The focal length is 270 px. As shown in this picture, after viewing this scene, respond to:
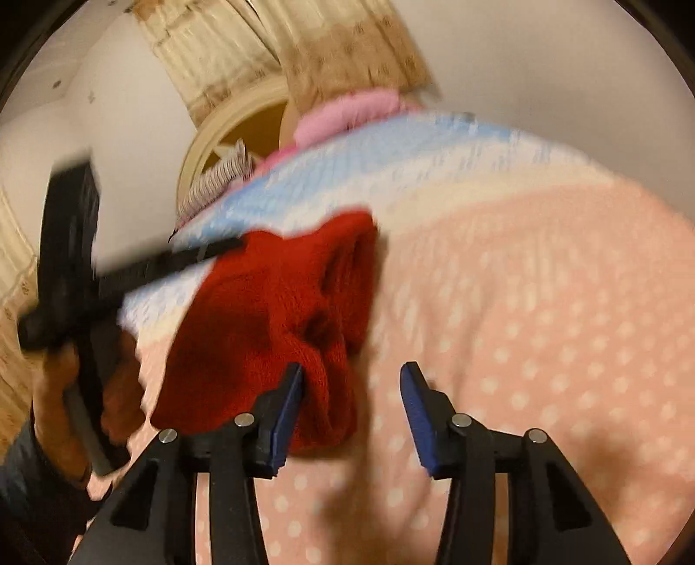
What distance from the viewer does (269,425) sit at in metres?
0.07

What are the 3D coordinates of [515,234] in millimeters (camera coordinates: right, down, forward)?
(141, -56, 192)

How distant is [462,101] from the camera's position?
1319mm

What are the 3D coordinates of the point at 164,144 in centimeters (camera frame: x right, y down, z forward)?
(-138.8, -116.2, 138.4)

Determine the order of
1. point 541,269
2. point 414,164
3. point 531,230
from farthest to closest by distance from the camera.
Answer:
point 414,164 → point 531,230 → point 541,269

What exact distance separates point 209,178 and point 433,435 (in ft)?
5.80

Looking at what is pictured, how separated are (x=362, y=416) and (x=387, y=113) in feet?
4.12

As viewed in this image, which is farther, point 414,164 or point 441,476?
point 414,164

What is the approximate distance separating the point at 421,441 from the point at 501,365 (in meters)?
0.07

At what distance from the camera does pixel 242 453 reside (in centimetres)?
6.2

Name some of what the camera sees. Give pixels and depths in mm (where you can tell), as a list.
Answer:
- red garment (278, 313)
- bed cover (543, 326): 127 mm

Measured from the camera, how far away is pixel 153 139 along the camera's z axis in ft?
4.38

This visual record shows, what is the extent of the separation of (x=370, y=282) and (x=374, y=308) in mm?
25

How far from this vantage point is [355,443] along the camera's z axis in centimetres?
12.7

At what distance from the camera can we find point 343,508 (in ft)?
0.33

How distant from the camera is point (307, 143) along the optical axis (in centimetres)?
106.6

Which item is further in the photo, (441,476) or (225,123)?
(225,123)

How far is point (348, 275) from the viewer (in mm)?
204
